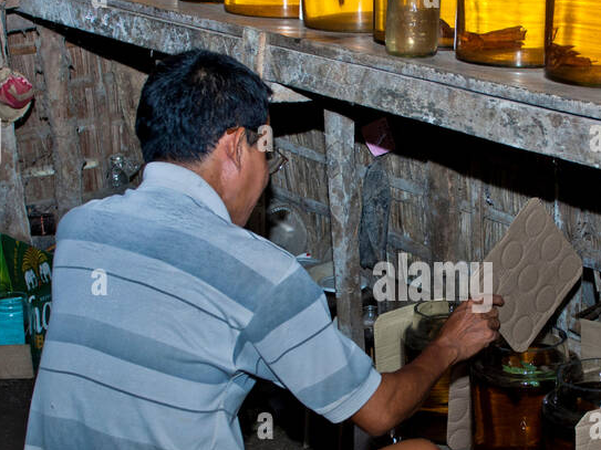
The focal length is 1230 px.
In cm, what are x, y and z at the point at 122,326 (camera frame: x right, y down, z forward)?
(-36, 21, 255)

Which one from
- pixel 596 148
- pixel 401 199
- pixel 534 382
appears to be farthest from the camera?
pixel 401 199

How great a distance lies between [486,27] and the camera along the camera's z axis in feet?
9.58

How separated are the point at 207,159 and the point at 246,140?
0.11 m

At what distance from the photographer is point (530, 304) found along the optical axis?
10.9 ft

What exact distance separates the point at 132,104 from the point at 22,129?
0.51 meters

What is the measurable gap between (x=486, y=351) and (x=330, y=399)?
117 centimetres

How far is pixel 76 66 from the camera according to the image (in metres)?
5.91

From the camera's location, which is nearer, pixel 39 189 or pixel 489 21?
pixel 489 21

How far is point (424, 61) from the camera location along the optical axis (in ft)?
9.81

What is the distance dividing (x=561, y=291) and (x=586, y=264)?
401 millimetres

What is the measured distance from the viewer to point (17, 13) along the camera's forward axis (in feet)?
18.3

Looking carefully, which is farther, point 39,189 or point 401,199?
point 39,189

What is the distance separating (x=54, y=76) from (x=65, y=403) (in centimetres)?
321

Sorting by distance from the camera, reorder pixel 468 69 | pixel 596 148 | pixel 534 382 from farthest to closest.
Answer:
pixel 534 382 > pixel 468 69 > pixel 596 148

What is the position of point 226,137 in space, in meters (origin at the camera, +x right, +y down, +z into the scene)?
(-0.16, -0.18, 2.68)

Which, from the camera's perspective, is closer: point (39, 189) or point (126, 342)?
point (126, 342)

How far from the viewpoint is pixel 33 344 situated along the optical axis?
4974 millimetres

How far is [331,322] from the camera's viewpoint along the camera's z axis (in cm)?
260

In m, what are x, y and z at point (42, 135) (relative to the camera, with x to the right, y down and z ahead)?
(-1.20, -0.41, 5.98)

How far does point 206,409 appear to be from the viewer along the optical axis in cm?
257

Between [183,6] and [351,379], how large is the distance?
1.79 m

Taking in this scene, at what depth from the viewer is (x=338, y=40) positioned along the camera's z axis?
3.32 metres
